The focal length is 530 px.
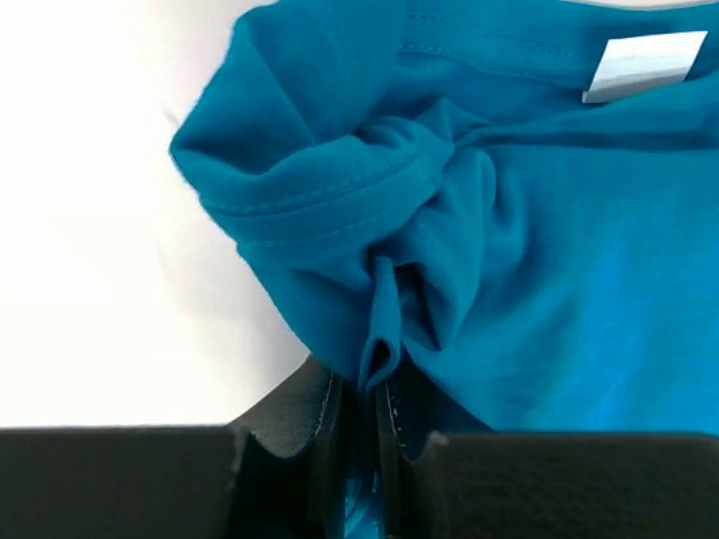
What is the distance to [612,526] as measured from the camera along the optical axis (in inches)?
1.15

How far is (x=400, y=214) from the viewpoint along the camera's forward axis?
0.129 m

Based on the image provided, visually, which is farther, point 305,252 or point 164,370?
point 164,370

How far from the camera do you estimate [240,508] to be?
3.7 cm

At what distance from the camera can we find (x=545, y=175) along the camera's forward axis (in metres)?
0.169

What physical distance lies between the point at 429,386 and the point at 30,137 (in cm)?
19.3

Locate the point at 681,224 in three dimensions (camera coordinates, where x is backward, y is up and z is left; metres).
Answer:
(-0.176, 0.015, -0.107)

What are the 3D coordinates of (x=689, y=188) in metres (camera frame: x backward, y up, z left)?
(-0.172, 0.026, -0.108)

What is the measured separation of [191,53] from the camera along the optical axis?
0.598ft

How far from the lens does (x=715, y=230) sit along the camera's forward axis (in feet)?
0.578

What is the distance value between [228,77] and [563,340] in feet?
0.455

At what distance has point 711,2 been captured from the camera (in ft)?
0.501

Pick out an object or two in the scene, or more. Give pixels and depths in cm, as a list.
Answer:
- cloth (542,234): 17.3 cm

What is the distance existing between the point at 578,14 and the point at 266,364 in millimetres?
174

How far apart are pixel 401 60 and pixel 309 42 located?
0.035 meters

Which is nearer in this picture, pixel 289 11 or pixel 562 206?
pixel 289 11

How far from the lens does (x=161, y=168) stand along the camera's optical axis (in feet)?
0.656

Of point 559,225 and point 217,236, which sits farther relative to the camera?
point 217,236
